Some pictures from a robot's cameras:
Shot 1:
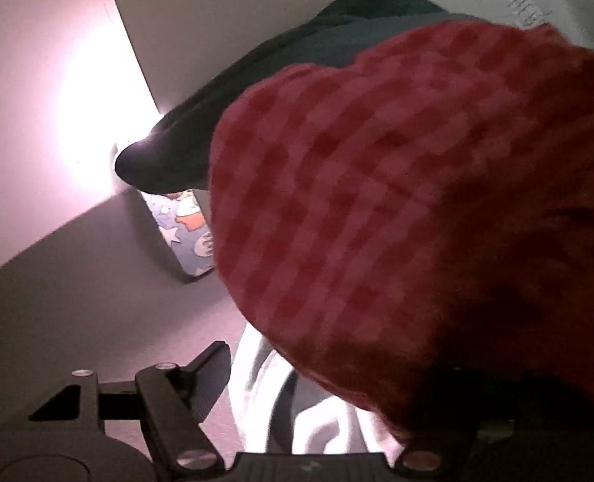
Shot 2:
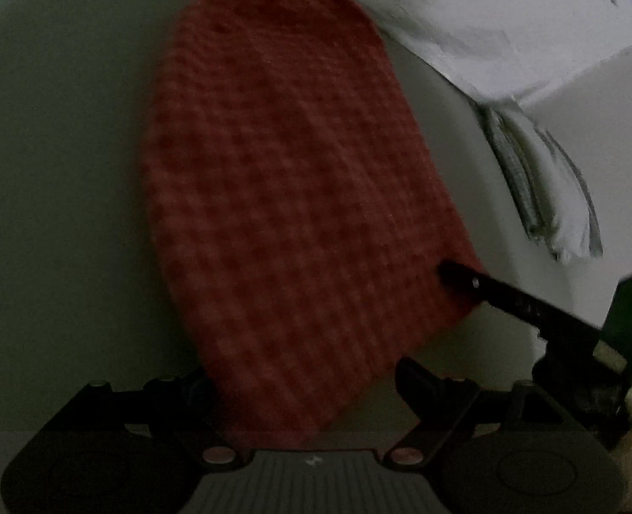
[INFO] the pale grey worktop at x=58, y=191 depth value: 0.133 m
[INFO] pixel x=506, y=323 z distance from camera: 0.321 m
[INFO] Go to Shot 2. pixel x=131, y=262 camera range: 0.147 m
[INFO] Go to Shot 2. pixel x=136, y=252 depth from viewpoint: 0.150 m
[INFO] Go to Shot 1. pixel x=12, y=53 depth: 0.327 m
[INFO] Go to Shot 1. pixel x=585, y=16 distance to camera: 0.237 m
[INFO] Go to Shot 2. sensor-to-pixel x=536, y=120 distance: 0.595 m
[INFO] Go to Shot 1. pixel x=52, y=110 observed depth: 0.376 m
